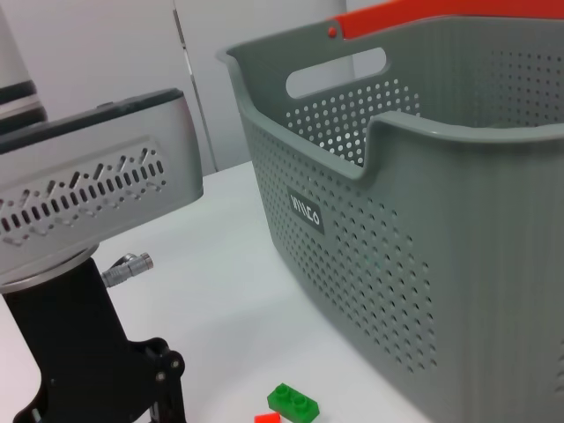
Question: I'd like to know which is nearer the camera: the spot at <355, 274> or the storage bin near <422, 229>.
Answer: the storage bin near <422, 229>

Question: Hey, which is nearer the camera, the spot at <122, 176> or the spot at <481, 77>?
Answer: the spot at <122, 176>

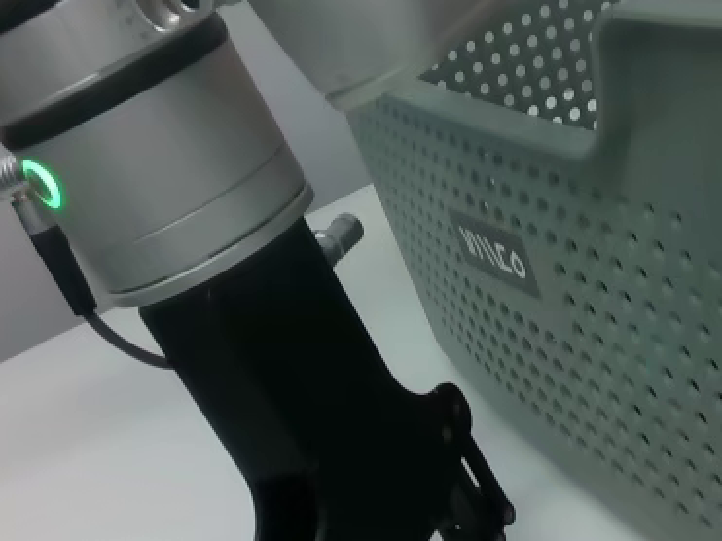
Question: I'd like to know which is nearer the camera: the spot at <168, 512> or the spot at <703, 30>.
Answer: the spot at <703, 30>

Question: Hey, which is nearer the camera, the spot at <164, 261> or the spot at <425, 187>?
Answer: the spot at <164, 261>

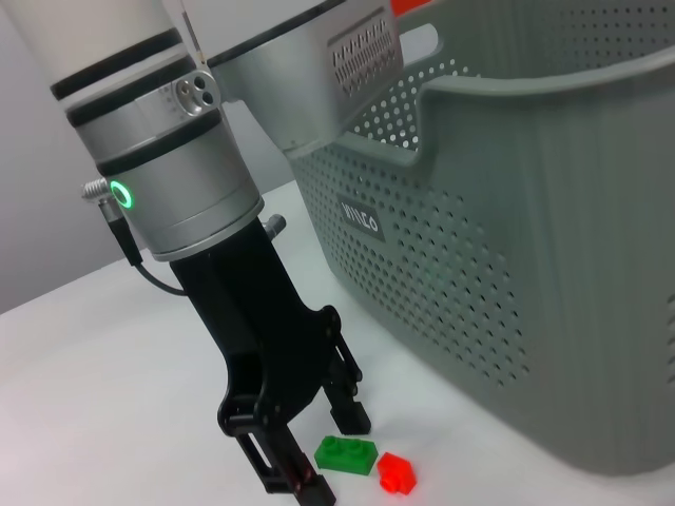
Question: I'd like to know which is nearer the camera: the spot at <21, 164> or the spot at <345, 465>.
Answer: the spot at <345, 465>

Question: Hey, which is nearer the camera, the green block near <346, 454> or the spot at <32, 455>?
Answer: the green block near <346, 454>

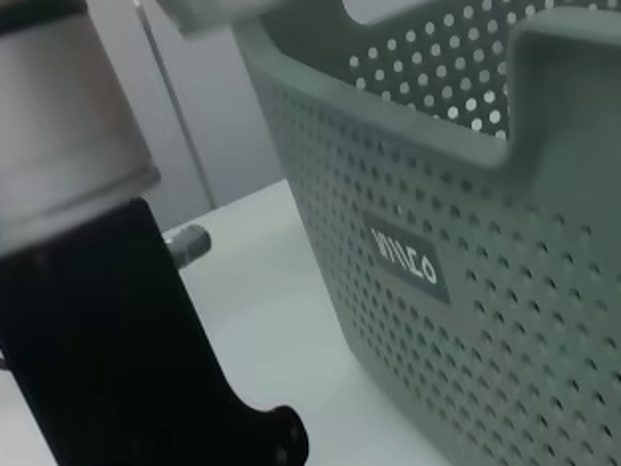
Question: I'd like to know which is nearer the camera: the spot at <223, 309> or the spot at <124, 261>.
Answer: the spot at <124, 261>

Question: Hey, which is nearer the camera, the spot at <532, 247> or the spot at <496, 22>?
Answer: the spot at <532, 247>

